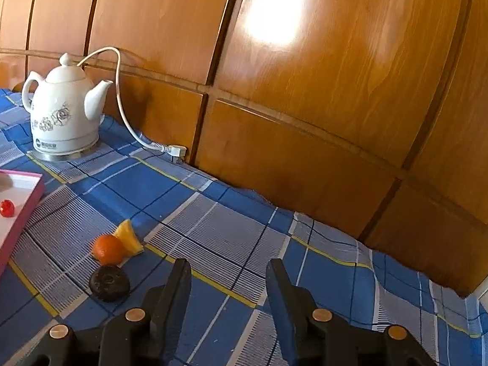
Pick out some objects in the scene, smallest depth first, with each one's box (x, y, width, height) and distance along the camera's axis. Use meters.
1. dark brown mushroom: [89, 265, 41, 37]; 0.244 m
2. orange fruit: [91, 234, 37, 31]; 0.269 m
3. white ceramic kettle: [22, 54, 91, 102]; 0.374 m
4. brown wood piece: [195, 101, 199, 135]; 0.466 m
5. brown wood piece: [85, 67, 119, 95]; 0.516 m

